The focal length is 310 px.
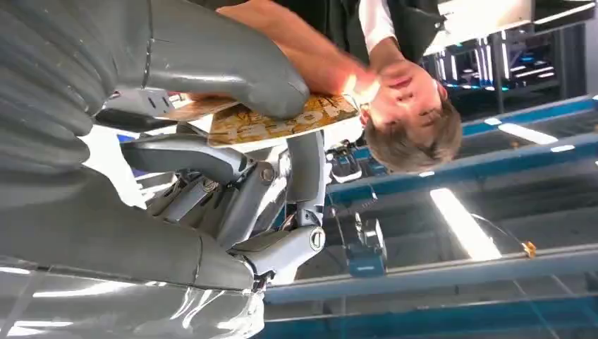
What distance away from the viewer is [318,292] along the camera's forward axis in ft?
7.798

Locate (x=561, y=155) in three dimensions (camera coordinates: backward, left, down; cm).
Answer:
(-341.8, -296.9, -18.1)

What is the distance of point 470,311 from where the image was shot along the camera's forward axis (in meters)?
1.932

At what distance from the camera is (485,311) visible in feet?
6.281

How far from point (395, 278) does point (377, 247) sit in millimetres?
336

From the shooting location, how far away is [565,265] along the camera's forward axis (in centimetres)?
195.4

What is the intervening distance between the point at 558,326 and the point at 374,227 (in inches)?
47.00

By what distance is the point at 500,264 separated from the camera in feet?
6.728

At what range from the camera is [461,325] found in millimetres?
1955

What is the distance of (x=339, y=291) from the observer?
2334 mm

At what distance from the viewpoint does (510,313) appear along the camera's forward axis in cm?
188.7

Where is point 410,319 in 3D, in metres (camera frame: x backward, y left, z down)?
(-2.027, -0.740, 0.988)

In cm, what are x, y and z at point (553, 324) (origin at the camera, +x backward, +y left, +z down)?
(-181.9, -152.6, 91.8)

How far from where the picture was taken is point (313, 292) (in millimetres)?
2387
